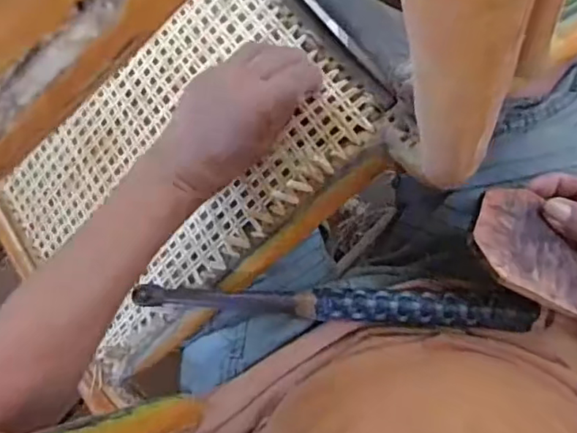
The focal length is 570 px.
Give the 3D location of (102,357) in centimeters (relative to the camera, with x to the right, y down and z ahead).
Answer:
(-16.9, 12.7, 50.6)

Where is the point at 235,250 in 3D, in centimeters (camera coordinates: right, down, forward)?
(-4.2, 2.7, 44.7)

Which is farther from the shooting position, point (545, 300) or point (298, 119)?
point (298, 119)

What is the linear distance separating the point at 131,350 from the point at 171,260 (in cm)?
8.8

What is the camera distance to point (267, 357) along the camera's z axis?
45.2 cm

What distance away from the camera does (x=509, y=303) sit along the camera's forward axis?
0.42m

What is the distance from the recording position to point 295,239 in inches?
16.96

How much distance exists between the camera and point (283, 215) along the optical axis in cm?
42.5

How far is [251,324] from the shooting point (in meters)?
0.45

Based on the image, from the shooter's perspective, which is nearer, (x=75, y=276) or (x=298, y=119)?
(x=75, y=276)

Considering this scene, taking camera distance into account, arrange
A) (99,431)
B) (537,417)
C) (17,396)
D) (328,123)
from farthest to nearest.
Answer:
(328,123)
(537,417)
(17,396)
(99,431)

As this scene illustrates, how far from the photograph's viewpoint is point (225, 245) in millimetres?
454

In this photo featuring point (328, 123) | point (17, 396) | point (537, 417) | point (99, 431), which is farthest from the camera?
point (328, 123)

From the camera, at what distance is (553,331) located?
1.487ft

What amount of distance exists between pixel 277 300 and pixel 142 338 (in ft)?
0.42

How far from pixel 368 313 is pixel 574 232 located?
0.15m

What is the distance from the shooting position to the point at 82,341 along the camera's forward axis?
0.36m

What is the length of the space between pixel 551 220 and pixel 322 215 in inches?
6.06

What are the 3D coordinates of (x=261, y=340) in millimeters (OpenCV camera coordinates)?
(-22, 98, 452)

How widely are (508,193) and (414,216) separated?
12.3 cm

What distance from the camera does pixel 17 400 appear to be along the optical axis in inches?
12.98

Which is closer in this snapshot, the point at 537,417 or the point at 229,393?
the point at 537,417

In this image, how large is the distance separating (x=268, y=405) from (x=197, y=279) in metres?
0.11
